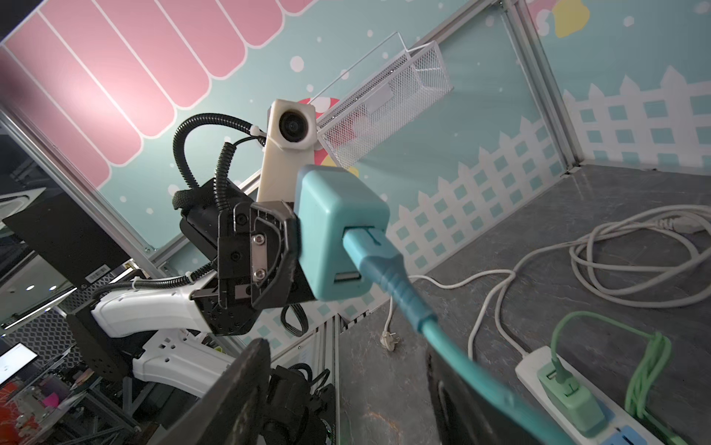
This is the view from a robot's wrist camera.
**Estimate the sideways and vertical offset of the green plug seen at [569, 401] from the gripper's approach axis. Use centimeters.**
Right: 20.6 centimeters / down: 16.2 centimeters.

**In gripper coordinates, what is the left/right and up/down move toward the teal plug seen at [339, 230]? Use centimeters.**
Left: 0.2 centimeters / up: 4.4 centimeters.

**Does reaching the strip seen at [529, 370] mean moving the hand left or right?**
Right.

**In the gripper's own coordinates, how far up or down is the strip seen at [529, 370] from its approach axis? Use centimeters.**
Down: 21.2 centimeters.

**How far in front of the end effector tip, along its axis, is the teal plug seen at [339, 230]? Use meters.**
0.013 meters.

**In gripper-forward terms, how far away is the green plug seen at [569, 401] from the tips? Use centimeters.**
6.9 centimeters.

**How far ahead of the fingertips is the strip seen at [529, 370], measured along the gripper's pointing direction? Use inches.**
5.0 inches.

